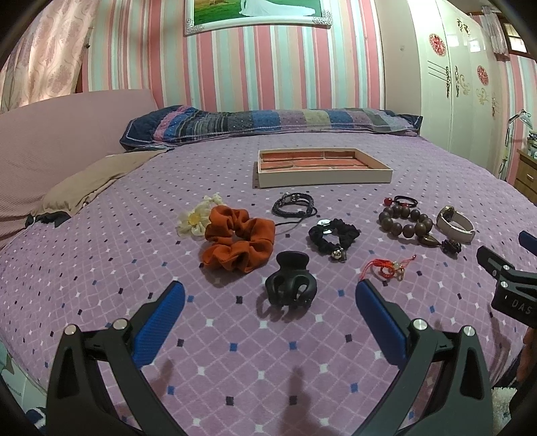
Operator: Give the pixel coordinates of the shallow box.
Robot: (x=322, y=179)
Operator: Does the photo show a black scrunchie? (yes/no)
Robot: Yes
Operator: Give me the depth of the orange scrunchie. Tell me briefly.
Robot: Somewhere near 213 mm.
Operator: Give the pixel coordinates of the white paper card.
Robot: This photo doesn't show any white paper card.
